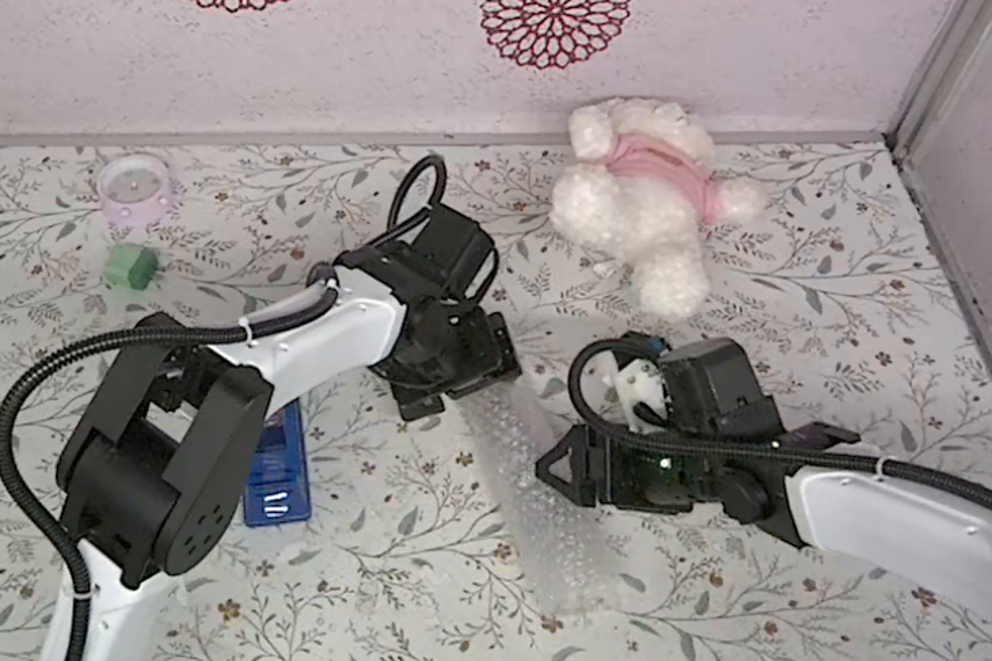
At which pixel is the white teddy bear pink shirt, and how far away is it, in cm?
(642, 208), 105.4 cm
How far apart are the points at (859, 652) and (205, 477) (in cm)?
62.3
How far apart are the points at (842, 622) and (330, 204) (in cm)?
66.6
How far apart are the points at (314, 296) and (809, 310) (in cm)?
64.5
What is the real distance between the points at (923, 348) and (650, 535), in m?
0.379
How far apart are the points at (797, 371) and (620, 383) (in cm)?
28.7
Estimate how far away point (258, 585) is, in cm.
89.2
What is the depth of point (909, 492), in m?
0.577
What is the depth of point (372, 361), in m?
0.726
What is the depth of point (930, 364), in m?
1.037
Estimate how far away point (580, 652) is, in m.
0.856
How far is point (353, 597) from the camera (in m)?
0.884
